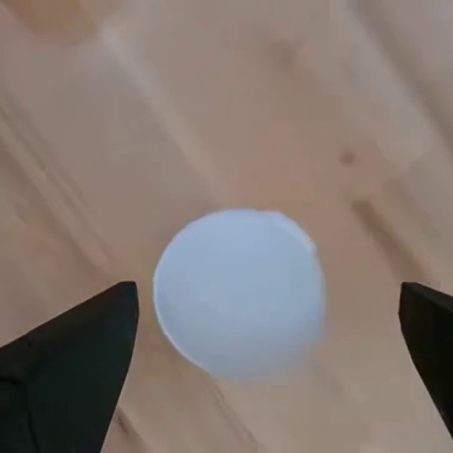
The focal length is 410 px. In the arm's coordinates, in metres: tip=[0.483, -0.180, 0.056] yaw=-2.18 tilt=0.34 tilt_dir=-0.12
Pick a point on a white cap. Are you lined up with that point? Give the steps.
White cap: pixel (238, 278)
Spot straight below the gripper: (274, 296)
Gap right in the picture: about -0.009 m
Gap up in the picture: about 0.006 m
Picture right, in the arm's axes = (cos(yaw), sin(yaw)) = (cos(-2.18), sin(-2.18)) = (-0.572, -0.820)
Picture up, in the arm's axes = (-sin(yaw), cos(yaw)) = (0.820, -0.572)
Move = gap right * picture right + gap up * picture up = -0.009 * (-0.572, -0.820) + 0.006 * (0.820, -0.572) = (0.010, 0.004) m
Target = tip + move = (0.483, -0.180) + (0.010, 0.004) = (0.493, -0.176) m
Length of the move = sqrt(0.010^2 + 0.004^2) = 0.011 m
Lined up (within 0.02 m)? 0.011 < 0.02, so yes
